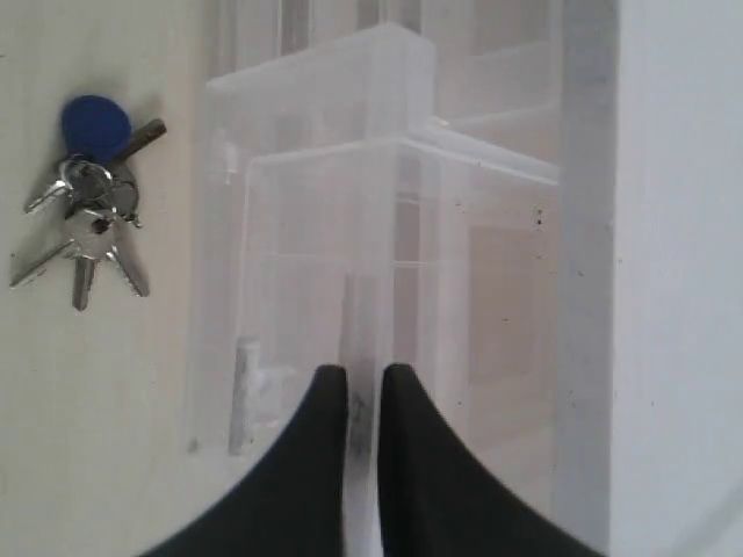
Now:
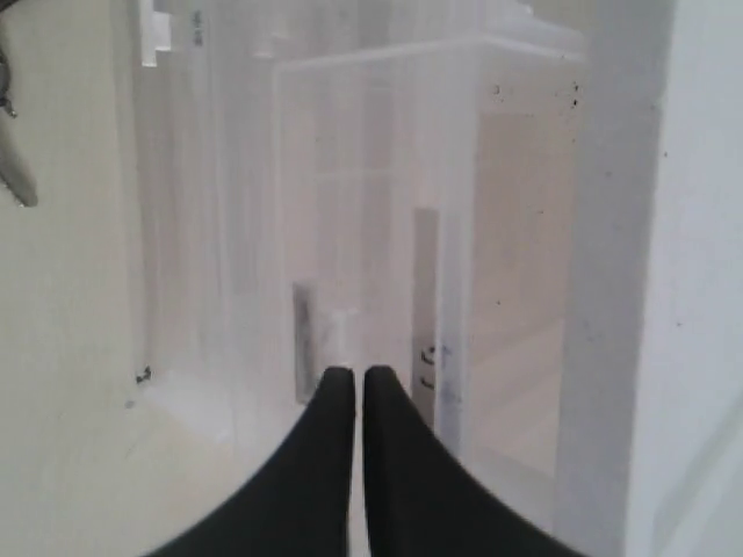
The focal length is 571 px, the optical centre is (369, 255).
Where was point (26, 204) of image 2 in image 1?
[141, 295]
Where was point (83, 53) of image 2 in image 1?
[191, 181]
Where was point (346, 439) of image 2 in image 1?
on the gripper
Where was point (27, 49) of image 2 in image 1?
[153, 179]
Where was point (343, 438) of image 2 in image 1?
on the gripper
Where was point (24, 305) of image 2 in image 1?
[130, 376]
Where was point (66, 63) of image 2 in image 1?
[179, 188]
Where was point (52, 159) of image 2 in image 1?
[163, 260]
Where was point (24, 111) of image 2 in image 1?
[147, 224]
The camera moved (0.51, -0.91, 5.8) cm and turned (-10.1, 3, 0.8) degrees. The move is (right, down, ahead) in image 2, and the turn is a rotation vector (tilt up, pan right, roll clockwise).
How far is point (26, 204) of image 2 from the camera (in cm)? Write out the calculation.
In image 1: (141, 295)
Lens distortion: small
Corrected for the turn = (141, 295) rotated by (10.1, -3, -0.8) degrees = (105, 197)
Parallax in x = 105 − 26 = 79 px
Pixels from centre = 105 − 369 = -264 px
Depth = (focal length × move right − pixels from centre × move ahead) / parallax = (571 × 0.51 − (-264) × 5.8) / 79 = (291.21 − (-1531.2)) / 79 = 1822.41 / 79 = 23.1 cm
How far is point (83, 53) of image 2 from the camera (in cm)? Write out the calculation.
In image 1: (191, 181)
Lens distortion: small
Corrected for the turn = (191, 181) rotated by (10.1, -3, -0.8) degrees = (148, 76)
Parallax in x = 148 − 83 = 65 px
Pixels from centre = 148 − 369 = -221 px
Depth = (focal length × move right − pixels from centre × move ahead) / parallax = (571 × 0.51 − (-221) × 5.8) / 65 = (291.21 − (-1281.8)) / 65 = 1573.01 / 65 = 24.2 cm
